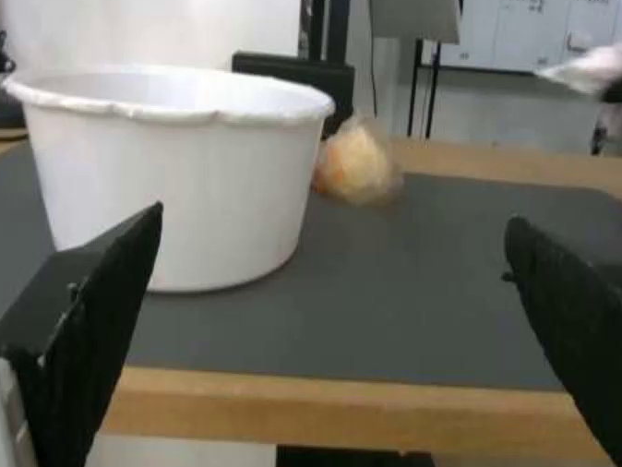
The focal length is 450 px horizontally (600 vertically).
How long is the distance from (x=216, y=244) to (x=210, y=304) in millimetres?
31

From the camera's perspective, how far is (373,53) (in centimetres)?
281.2

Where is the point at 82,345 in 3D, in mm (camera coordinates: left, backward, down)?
(44, -84, 16)

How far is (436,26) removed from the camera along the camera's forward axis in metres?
1.829

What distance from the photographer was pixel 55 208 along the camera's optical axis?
0.297 metres

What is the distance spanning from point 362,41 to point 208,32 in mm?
2162

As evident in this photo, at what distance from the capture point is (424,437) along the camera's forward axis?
257 millimetres

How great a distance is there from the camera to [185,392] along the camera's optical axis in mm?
242

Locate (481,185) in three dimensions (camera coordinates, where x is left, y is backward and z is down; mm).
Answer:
(-226, -600, -48)

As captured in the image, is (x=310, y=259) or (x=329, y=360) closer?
(x=329, y=360)

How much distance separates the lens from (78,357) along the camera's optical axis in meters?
0.083

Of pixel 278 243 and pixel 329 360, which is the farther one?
pixel 278 243

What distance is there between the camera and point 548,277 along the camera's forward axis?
0.360 feet

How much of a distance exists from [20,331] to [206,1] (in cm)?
80.8

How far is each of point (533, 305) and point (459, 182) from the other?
51.2cm

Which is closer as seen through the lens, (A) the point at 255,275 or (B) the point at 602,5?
(A) the point at 255,275

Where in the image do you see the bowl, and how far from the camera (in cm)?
(178, 166), 26.4 cm

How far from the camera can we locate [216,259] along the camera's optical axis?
29.8 cm
